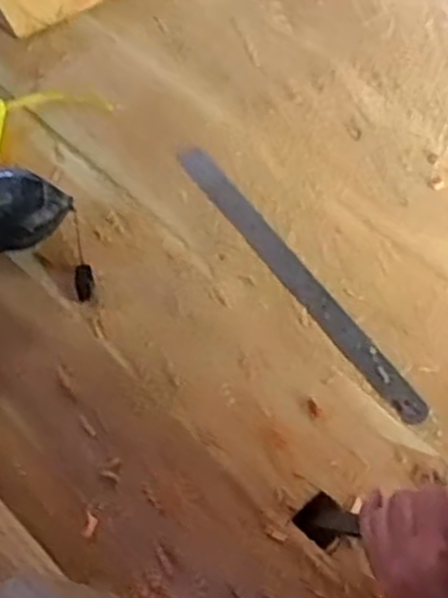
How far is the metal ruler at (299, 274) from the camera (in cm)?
70.8
